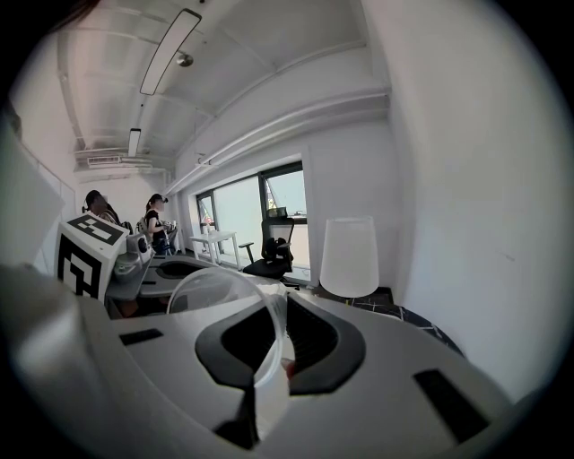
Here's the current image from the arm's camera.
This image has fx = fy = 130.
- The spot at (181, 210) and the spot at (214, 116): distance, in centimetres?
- 309.8 centimetres
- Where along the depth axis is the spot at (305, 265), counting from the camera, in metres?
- 2.198 metres
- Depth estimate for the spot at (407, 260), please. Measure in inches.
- 35.1 inches
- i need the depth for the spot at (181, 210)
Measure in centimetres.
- 372.3 centimetres
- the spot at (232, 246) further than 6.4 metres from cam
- no
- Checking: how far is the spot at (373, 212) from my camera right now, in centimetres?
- 129.7 centimetres
